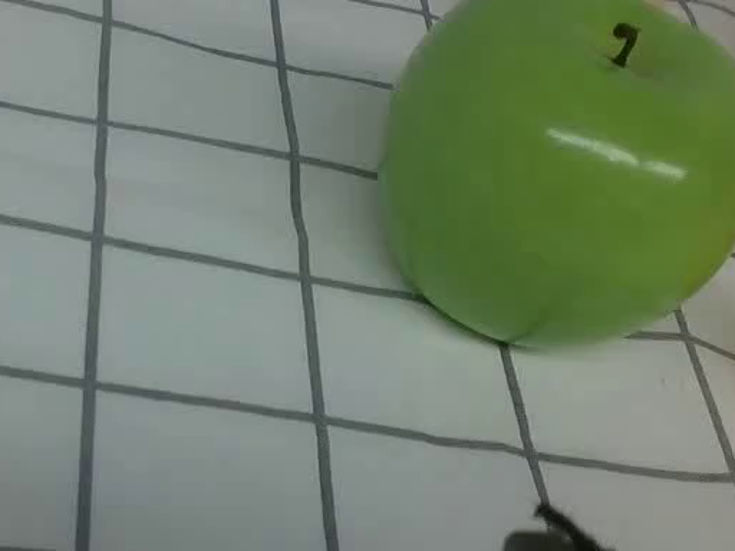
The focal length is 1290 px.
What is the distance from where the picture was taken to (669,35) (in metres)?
0.280

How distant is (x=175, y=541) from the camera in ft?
0.736

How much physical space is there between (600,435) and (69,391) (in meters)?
0.117

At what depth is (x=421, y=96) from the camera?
271mm

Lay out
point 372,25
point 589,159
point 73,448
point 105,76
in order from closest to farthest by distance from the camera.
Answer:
point 73,448, point 589,159, point 105,76, point 372,25

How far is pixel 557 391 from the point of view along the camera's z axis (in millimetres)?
292

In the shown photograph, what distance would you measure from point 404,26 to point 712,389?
13.2 centimetres

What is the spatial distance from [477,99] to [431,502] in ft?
0.261

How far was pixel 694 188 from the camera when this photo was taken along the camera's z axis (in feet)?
0.858

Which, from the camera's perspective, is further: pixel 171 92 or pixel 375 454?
pixel 171 92

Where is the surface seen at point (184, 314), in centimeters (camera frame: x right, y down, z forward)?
(-3.7, 0.8, 26.2)

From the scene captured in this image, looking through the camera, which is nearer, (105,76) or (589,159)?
(589,159)

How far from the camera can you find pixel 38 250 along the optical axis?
0.850 ft

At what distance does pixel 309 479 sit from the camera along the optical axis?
0.808 feet

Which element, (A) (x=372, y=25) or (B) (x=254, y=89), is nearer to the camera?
(B) (x=254, y=89)

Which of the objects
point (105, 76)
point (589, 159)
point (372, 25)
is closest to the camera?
point (589, 159)

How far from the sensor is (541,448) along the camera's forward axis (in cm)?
27.8

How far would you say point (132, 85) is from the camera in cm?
30.7

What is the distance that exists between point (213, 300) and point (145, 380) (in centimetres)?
2.8

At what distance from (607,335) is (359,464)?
0.209 feet

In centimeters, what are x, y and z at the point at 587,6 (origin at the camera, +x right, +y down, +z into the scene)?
(4.5, -5.5, 27.8)

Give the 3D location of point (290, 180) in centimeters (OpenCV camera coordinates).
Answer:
(-1.8, -2.3, 30.5)

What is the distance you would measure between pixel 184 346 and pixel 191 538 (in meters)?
0.045
